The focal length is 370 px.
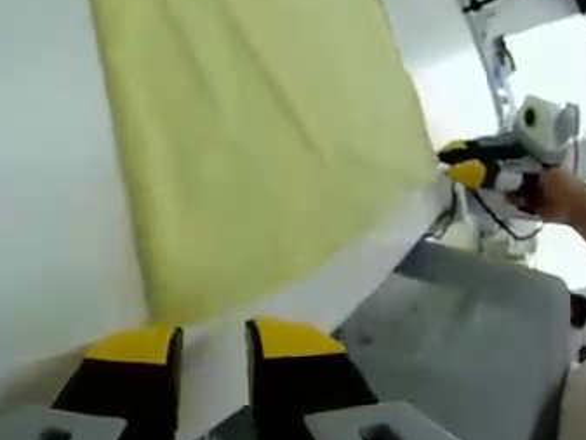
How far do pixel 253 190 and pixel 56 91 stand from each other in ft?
0.31

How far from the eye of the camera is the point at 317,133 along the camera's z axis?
214 mm

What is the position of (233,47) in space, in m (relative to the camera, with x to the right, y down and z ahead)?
(-0.027, -0.083, 0.164)

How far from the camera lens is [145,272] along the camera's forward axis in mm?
122

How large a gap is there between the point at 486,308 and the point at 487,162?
0.577 feet

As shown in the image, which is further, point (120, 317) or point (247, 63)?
point (247, 63)

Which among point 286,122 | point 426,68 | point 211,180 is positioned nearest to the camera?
point 211,180

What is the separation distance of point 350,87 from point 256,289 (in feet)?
0.55

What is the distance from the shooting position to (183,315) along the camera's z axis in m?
0.13

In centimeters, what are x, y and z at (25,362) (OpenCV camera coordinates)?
(-7.6, 4.8, 8.4)

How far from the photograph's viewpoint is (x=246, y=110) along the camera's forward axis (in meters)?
0.17

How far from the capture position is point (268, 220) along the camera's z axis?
0.571 feet

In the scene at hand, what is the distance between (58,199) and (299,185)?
125mm

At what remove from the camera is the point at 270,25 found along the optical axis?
19.0 centimetres

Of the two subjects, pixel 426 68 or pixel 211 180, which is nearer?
pixel 211 180

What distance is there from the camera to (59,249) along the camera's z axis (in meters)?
0.10

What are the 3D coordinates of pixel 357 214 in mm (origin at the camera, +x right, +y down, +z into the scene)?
(43, -3, 245)

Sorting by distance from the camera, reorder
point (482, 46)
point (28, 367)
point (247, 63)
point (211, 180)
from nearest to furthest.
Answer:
point (28, 367) → point (211, 180) → point (247, 63) → point (482, 46)

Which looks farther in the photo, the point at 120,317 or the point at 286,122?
the point at 286,122

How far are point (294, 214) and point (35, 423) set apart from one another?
6.07 inches

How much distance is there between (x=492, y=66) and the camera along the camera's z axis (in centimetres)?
300.7

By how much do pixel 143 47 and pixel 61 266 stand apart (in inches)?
3.48

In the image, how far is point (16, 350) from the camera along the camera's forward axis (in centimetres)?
8.2
